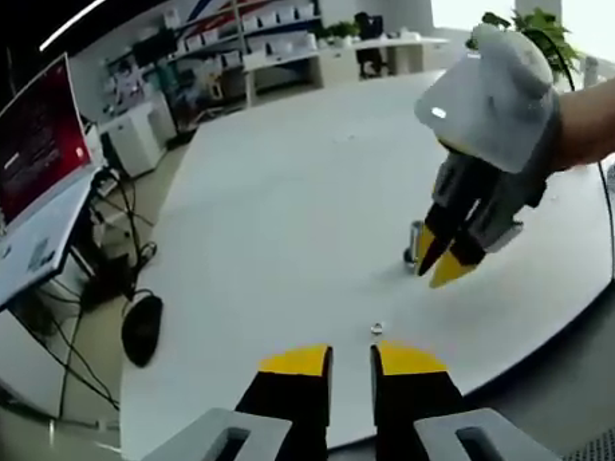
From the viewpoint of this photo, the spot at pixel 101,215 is 206.8 centimeters away.
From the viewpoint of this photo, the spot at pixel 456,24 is 269.4 centimeters away.
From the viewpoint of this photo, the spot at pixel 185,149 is 344.0 centimeters away.
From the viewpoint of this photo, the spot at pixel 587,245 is 26.4 centimeters away.
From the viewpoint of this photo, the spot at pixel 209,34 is 427.2 centimeters away.
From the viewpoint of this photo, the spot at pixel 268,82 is 458.1 centimeters away.
